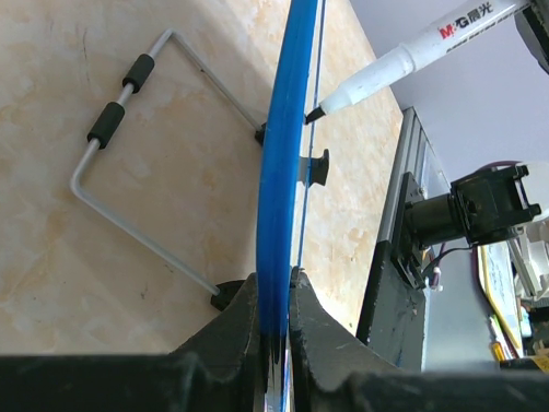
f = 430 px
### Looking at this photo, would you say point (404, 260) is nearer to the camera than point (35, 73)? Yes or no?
No.

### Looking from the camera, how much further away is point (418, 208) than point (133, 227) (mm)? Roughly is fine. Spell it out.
Three hundred forty-four millimetres.

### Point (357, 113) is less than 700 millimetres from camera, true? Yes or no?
Yes.

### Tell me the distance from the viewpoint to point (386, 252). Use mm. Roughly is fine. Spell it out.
Four hundred ninety-two millimetres.

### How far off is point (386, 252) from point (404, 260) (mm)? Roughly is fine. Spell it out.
Thirty-six millimetres.

